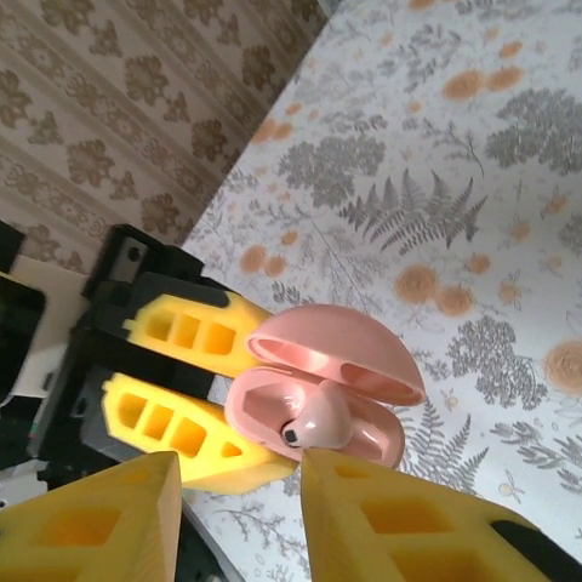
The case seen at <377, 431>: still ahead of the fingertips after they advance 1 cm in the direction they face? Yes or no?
Yes

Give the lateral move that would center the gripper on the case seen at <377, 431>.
About 3.6 cm right.

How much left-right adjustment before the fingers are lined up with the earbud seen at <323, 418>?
2.1 cm right to line up with the earbud seen at <323, 418>.

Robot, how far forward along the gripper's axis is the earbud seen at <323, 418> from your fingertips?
Estimated 2.4 cm.

